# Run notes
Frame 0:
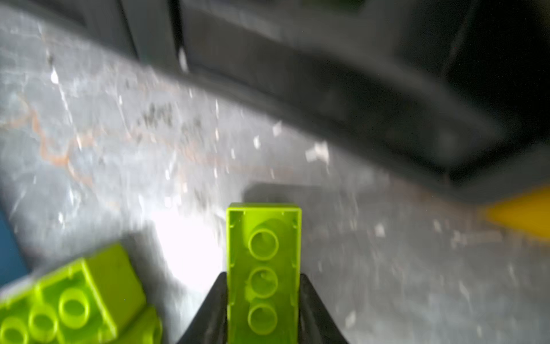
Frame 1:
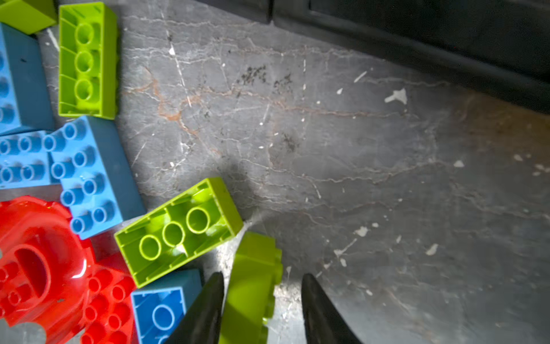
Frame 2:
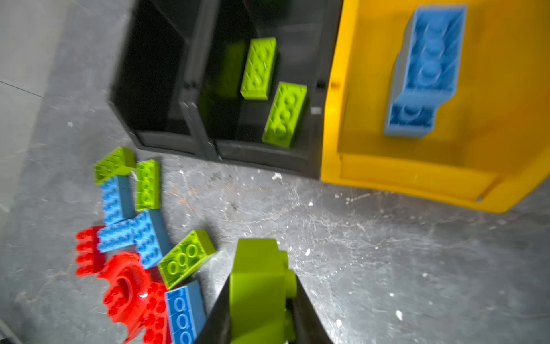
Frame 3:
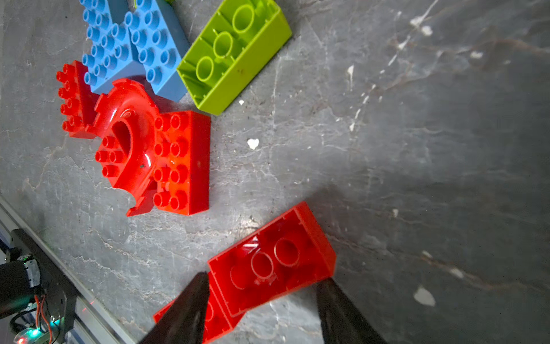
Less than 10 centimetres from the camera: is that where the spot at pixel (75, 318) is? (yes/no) no
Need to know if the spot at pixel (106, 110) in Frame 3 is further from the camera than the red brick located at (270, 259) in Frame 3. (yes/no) yes
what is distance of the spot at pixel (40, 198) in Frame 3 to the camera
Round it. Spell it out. twenty-eight centimetres
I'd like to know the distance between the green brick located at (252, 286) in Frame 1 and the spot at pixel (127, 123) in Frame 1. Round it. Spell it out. thirteen centimetres
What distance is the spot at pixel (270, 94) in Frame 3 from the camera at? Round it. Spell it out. twelve centimetres
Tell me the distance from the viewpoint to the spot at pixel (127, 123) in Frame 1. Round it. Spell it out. thirteen centimetres
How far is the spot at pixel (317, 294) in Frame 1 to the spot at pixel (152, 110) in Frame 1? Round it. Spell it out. fourteen centimetres
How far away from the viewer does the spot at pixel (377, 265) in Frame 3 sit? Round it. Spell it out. nine centimetres
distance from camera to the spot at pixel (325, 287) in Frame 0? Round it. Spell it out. ten centimetres
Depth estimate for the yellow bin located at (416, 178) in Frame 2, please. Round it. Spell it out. fourteen centimetres
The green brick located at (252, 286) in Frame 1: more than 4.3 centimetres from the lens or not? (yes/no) yes
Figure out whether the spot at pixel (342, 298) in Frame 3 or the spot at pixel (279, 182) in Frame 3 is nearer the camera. the spot at pixel (342, 298) in Frame 3
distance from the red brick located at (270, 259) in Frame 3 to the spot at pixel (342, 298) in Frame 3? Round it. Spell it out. three centimetres
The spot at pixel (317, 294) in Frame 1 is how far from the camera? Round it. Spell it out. seven centimetres
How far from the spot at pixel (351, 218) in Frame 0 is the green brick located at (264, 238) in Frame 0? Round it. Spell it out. four centimetres
